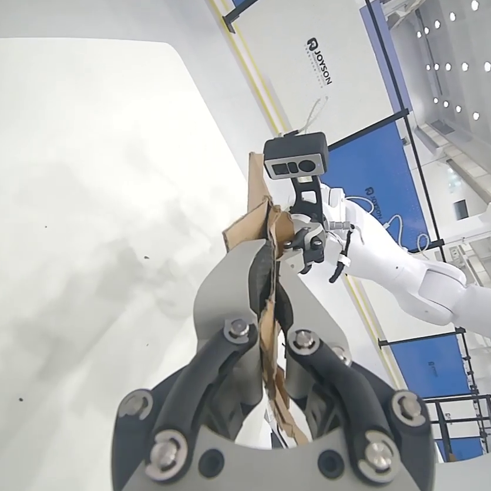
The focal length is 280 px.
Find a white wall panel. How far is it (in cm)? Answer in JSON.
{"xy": [292, 20], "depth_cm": 226.5}
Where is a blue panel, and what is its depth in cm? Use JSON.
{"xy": [386, 167], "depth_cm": 274.2}
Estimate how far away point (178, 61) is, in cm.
51.6
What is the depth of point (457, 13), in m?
4.755
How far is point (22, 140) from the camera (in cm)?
24.8
